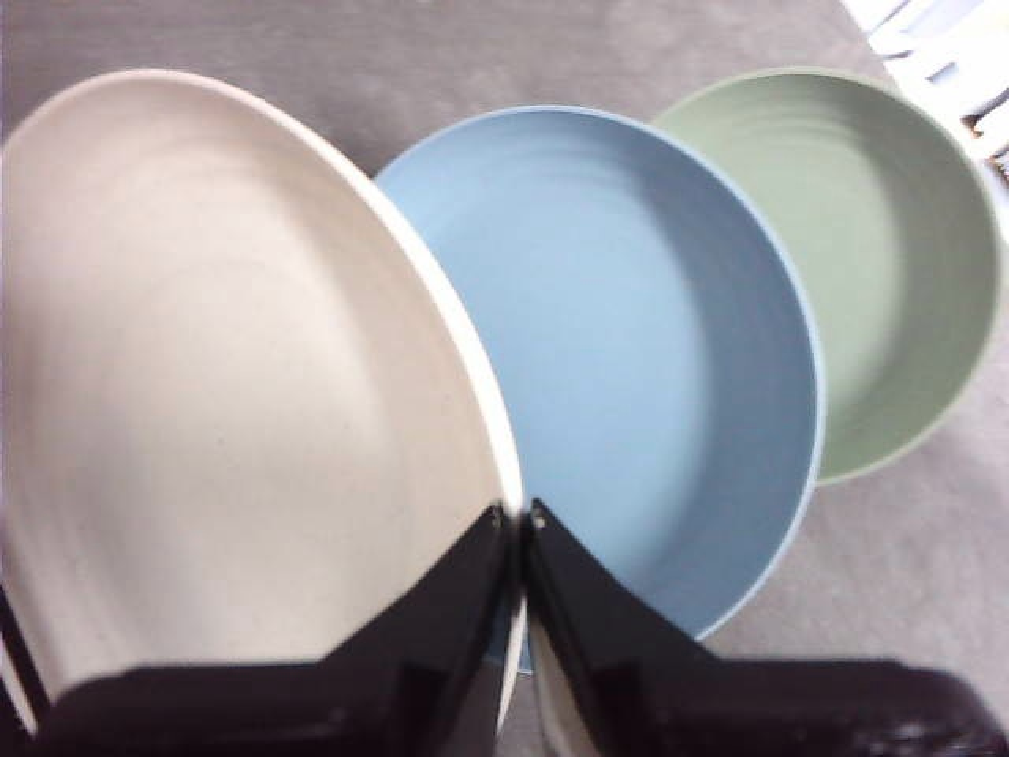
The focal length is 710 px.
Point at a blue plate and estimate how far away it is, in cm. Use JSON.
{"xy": [639, 311], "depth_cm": 25.5}
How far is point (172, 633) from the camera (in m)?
0.201
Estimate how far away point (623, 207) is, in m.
0.249
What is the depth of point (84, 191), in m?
0.176
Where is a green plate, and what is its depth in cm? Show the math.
Position in the image: (871, 193)
Endpoints: (781, 72), (941, 416)
Apparent size = sqrt((941 - 781)^2 + (416 - 72)^2) = 379 px
Real size: about 16.9 cm
Depth = focal length * real size / apparent size = 710 * 16.9 / 379 = 31.7 cm
